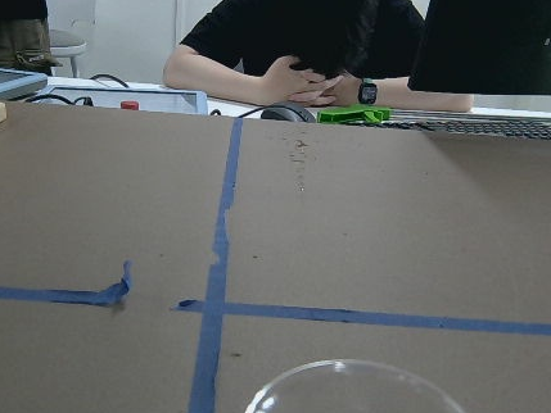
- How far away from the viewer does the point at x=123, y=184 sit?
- 0.447 meters
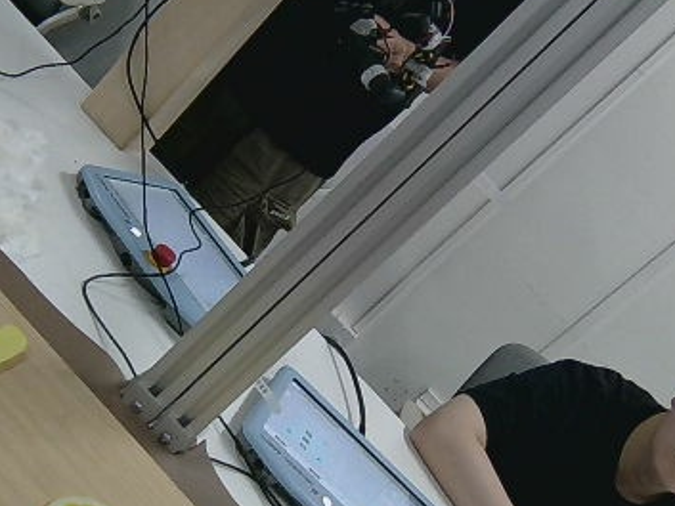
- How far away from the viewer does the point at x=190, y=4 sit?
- 1.263 meters
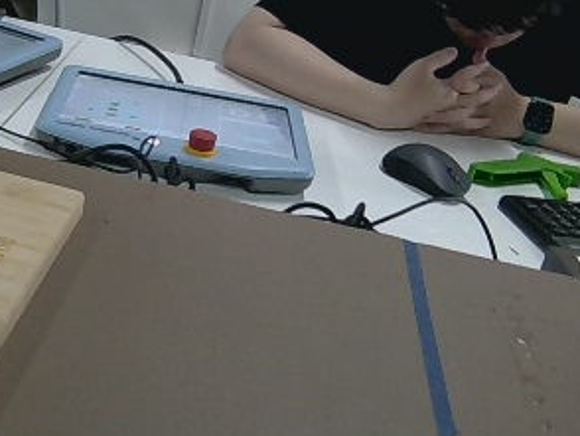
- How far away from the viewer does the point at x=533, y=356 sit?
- 0.591 meters
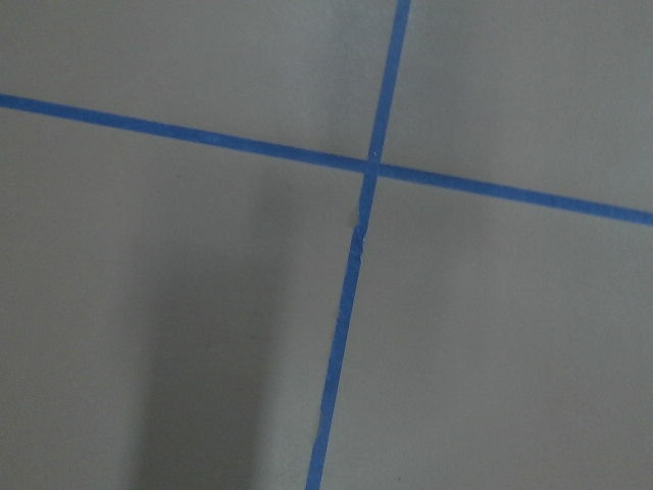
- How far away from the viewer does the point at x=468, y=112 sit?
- 0.357 meters
